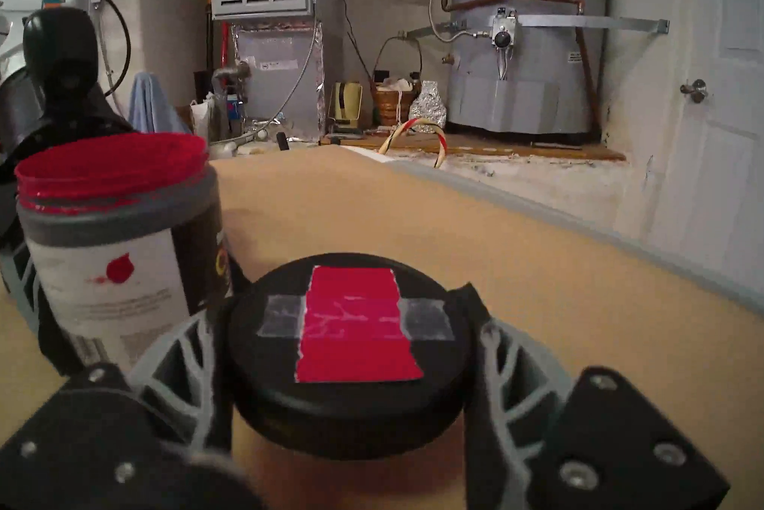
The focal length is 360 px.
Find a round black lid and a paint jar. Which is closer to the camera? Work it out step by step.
Round black lid: at (342, 419), depth ≈ 7.4 cm
Paint jar: at (121, 224), depth ≈ 9.8 cm
Comparison: 7.4 < 9.8
Closer to the camera: round black lid
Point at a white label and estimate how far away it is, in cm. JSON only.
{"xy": [114, 296], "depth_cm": 10.4}
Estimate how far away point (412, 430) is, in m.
0.08
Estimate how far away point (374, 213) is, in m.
0.27
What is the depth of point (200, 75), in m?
1.62
